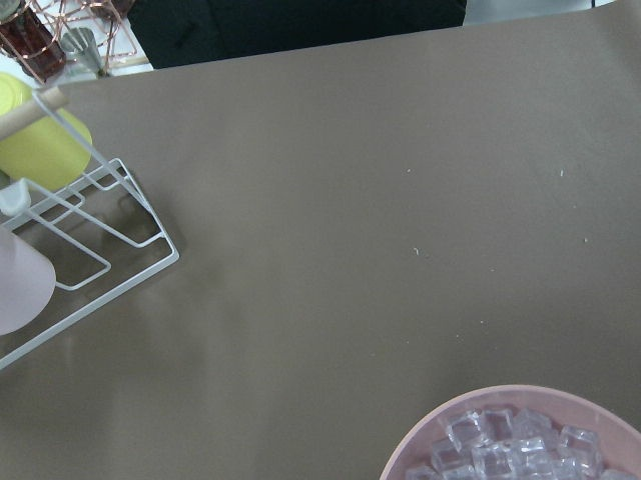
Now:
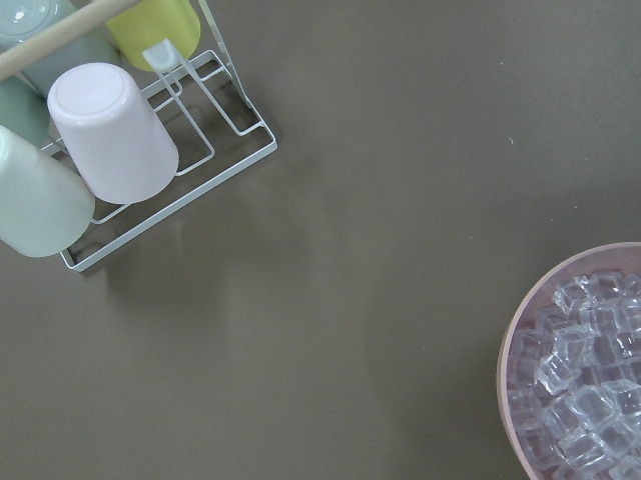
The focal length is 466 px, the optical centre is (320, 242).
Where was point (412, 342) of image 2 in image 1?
[306, 476]
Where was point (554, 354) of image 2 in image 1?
out of view
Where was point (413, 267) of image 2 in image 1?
[311, 389]
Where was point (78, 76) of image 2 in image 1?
out of view
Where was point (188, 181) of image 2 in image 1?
[84, 294]
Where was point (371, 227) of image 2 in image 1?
[269, 344]
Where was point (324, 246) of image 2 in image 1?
[219, 365]
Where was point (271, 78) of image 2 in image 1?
[179, 184]
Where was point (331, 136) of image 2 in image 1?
[234, 245]
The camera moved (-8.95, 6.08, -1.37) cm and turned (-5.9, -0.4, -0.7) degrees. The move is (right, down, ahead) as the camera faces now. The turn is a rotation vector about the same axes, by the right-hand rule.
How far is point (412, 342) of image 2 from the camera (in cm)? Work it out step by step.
Match in image 1: (306, 476)
Lens distortion: small
Corrected for the turn = (306, 476) rotated by (5.9, 0.4, 0.7) degrees = (307, 418)
Disparity in x = 307 - 412 = -105 px
Pixels from centre = 307 - 320 = -13 px
Depth = (focal length * move right - pixels from centre * move ahead) / disparity = (466 * (-8.95) - (-13) * (-1.37)) / (-105) = (-4170.7 - 17.81) / (-105) = -4188.51 / (-105) = 39.9 cm
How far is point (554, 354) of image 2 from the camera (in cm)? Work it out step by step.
Match in image 1: out of view, so can't triangulate
Depth by eye: about 34.2 cm
